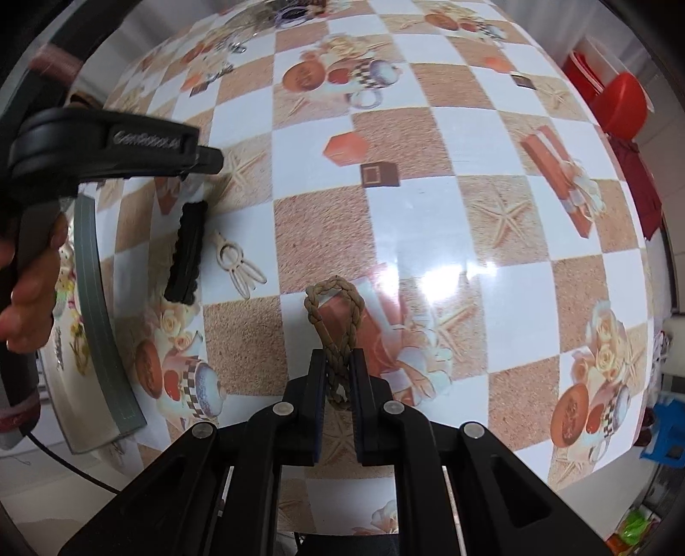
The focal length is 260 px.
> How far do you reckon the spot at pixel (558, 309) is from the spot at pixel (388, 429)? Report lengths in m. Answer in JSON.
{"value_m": 0.158}
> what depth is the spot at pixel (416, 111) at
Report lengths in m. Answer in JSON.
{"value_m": 0.163}
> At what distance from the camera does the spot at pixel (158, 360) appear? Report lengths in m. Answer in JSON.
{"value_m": 0.181}
